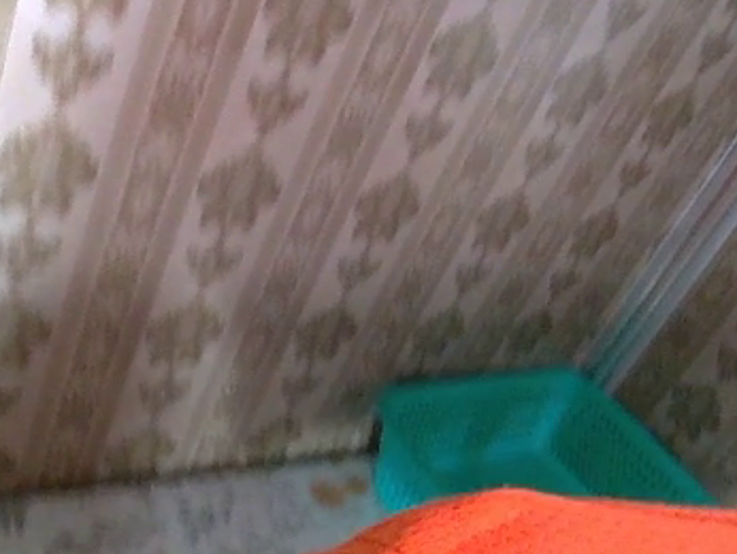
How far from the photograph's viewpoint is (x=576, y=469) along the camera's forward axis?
0.997 metres

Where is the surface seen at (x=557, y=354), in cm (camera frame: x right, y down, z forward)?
(22.3, 9.3, 99.1)

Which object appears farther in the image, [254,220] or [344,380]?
[344,380]

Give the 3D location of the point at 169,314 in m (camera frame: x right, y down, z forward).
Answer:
(-0.155, 0.029, 0.639)

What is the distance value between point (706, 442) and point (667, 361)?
10.0cm

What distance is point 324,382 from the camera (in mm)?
794

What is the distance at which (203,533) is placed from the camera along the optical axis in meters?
0.707

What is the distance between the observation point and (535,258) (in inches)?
33.25

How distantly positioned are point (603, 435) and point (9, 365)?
67.5cm

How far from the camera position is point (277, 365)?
0.742 meters

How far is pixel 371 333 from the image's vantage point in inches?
30.79

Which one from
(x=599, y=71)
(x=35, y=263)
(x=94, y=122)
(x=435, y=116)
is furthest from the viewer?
(x=599, y=71)

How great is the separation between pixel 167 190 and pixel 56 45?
0.129 m

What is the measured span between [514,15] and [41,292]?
39.9 centimetres

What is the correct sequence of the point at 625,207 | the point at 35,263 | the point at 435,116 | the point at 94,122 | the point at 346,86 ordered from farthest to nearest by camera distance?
the point at 625,207 → the point at 435,116 → the point at 346,86 → the point at 35,263 → the point at 94,122

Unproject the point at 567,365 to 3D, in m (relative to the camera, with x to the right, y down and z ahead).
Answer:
(0.242, 0.108, 1.018)

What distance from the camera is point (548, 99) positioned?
70.7 centimetres

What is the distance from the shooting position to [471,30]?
62.0 centimetres

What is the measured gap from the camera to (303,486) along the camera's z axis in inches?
31.78

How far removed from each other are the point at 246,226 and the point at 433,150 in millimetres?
166

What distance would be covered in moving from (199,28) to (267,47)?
0.164 ft

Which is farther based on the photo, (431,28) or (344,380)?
(344,380)
